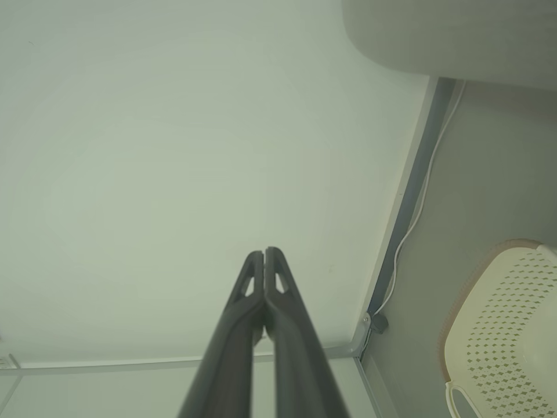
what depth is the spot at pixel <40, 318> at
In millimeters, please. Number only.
820
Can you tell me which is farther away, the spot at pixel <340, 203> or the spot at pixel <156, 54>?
spot at pixel <340, 203>
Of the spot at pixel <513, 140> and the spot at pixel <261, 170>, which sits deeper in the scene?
spot at pixel <261, 170>
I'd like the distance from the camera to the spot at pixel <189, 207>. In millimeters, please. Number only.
747
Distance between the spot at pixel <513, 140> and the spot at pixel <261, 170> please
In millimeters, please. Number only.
522
